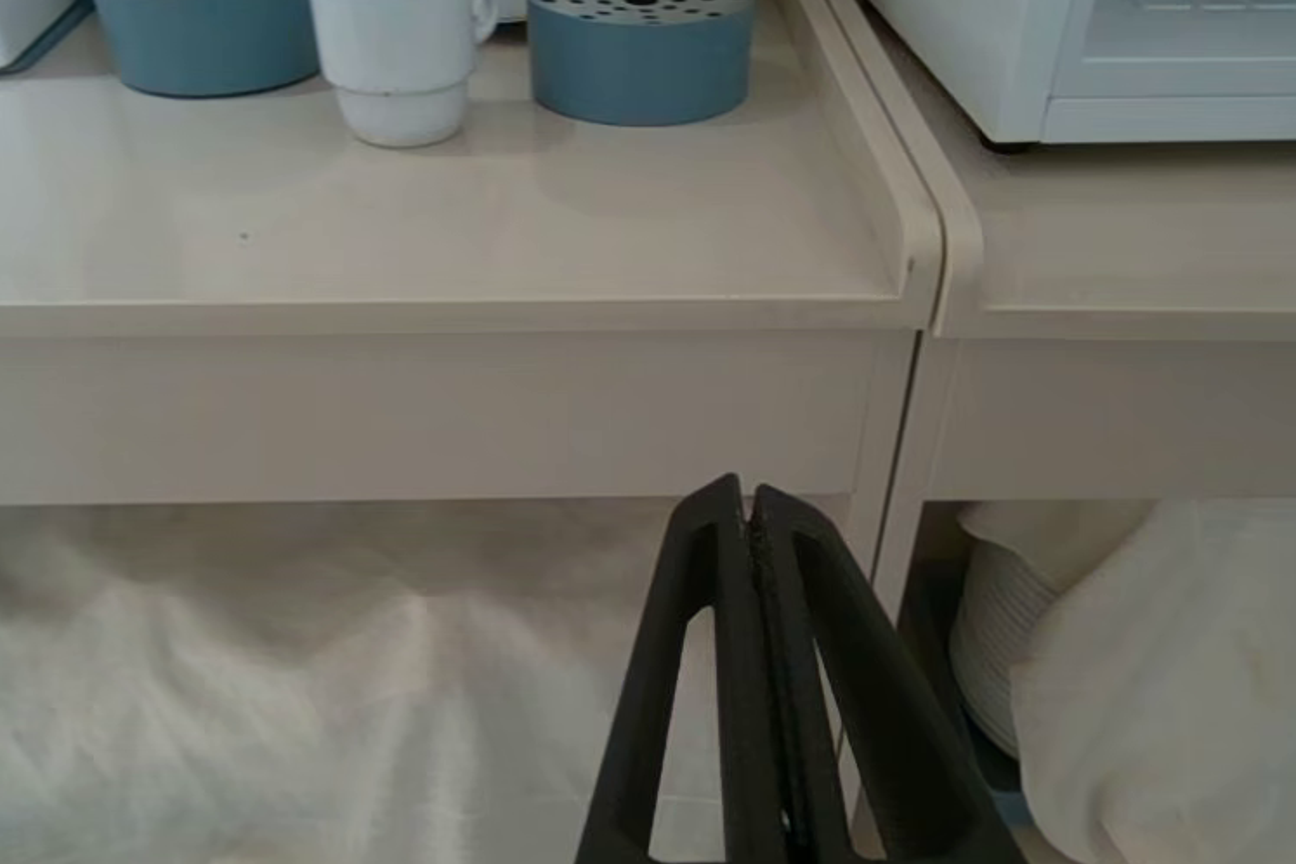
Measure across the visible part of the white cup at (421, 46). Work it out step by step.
Real size ≈ 7.4 cm
Edge pixels: (320, 54), (481, 42)
Size in the image = √((481 - 320)² + (54 - 42)²) = 161 px
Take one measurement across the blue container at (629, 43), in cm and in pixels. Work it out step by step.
Real size ≈ 11.0 cm
Edge pixels: (530, 43), (750, 43)
Size in the image = 750 - 530 = 220 px
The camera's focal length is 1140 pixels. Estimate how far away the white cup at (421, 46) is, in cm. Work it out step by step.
Distance from the camera = focal length · real size / size in the image = 1140 · 7.4 / 161 = 52.4 cm
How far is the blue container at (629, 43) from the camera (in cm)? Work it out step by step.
Distance from the camera = focal length · real size / size in the image = 1140 · 11.0 / 220 = 57.0 cm
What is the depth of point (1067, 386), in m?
0.473
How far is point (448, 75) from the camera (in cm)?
52.7
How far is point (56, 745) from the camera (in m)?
0.740
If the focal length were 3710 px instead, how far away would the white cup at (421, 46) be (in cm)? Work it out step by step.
Distance from the camera = focal length · real size / size in the image = 3710 · 7.4 / 161 = 170.5 cm
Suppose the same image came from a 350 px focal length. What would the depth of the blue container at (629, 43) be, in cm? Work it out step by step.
Distance from the camera = focal length · real size / size in the image = 350 · 11.0 / 220 = 17.5 cm
